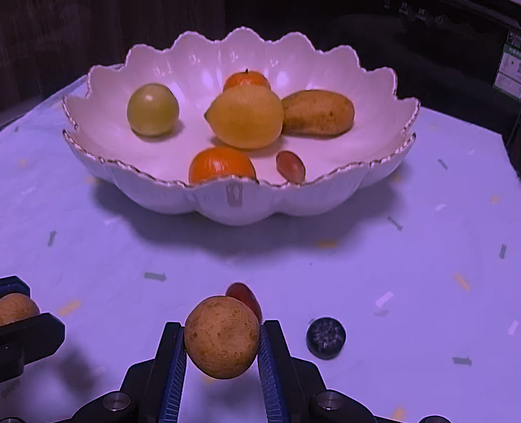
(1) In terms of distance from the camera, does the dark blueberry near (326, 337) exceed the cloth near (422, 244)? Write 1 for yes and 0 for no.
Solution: 0
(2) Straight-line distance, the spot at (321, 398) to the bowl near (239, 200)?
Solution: 12.5 cm
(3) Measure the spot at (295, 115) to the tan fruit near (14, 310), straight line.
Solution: 26.6 cm
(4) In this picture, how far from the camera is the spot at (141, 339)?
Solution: 18.1 cm
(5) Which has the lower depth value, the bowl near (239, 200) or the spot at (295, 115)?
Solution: the bowl near (239, 200)
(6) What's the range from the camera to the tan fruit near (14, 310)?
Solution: 11.1 cm
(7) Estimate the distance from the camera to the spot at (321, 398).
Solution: 7.8 cm
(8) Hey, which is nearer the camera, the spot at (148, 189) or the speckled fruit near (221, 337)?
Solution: the speckled fruit near (221, 337)
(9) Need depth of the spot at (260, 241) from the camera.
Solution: 24.0 cm
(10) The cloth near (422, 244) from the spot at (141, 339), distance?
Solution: 19.7 cm
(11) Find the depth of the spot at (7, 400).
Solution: 13.9 cm
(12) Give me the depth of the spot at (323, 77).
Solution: 35.9 cm
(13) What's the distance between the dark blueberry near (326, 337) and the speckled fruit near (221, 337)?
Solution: 9.0 cm
